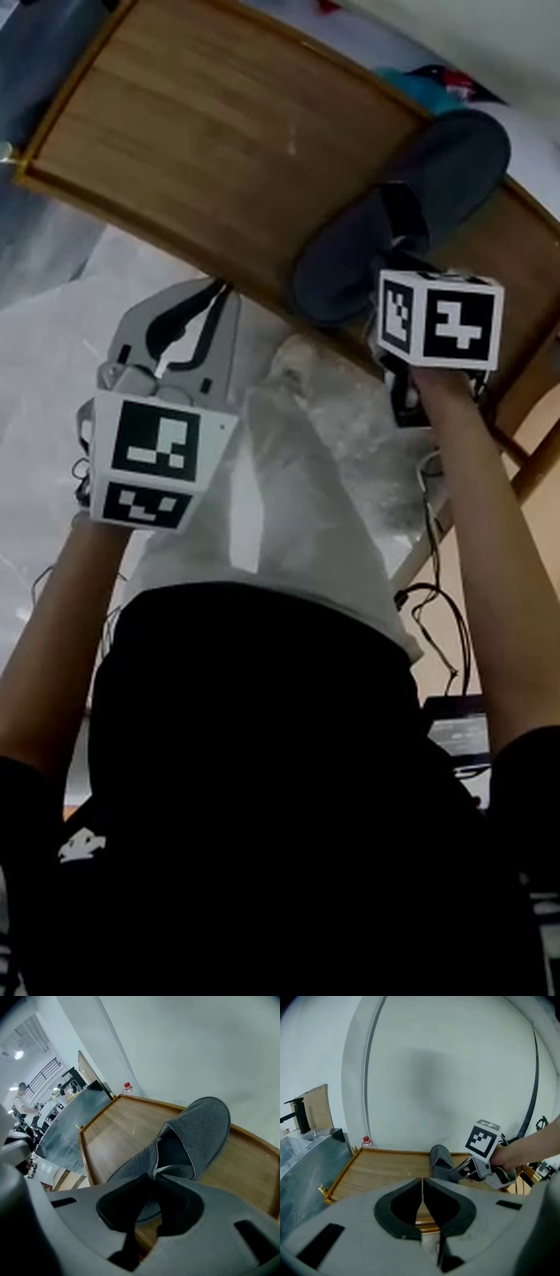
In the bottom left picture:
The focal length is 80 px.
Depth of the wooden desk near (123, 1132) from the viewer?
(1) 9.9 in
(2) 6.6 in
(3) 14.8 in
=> (1)
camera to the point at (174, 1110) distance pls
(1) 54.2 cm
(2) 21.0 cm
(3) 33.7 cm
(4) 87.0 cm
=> (2)
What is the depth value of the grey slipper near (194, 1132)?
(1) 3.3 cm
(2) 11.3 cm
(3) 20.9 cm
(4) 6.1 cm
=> (2)
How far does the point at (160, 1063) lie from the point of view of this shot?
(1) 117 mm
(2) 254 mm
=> (2)
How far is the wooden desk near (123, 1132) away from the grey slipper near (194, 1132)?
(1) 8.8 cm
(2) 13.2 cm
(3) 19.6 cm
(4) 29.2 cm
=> (3)
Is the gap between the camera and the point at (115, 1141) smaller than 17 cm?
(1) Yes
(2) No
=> (2)
